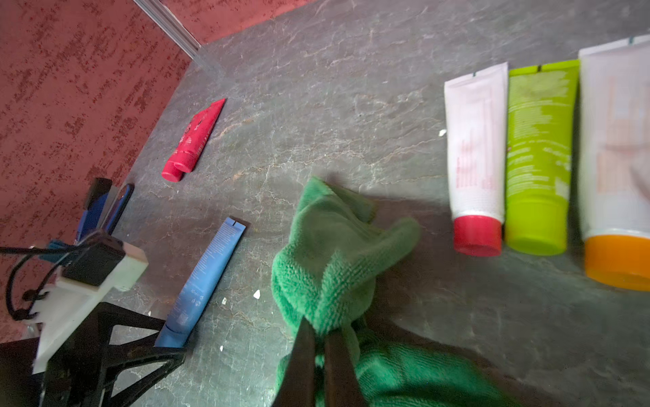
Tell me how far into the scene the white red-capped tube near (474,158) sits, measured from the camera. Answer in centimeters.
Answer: 17.0
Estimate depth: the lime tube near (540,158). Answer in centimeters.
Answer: 15.0
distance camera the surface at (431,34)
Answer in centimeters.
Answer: 26.5
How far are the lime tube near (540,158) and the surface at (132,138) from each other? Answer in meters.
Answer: 0.790
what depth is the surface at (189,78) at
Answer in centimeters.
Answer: 59.0
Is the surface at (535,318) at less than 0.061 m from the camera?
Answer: no
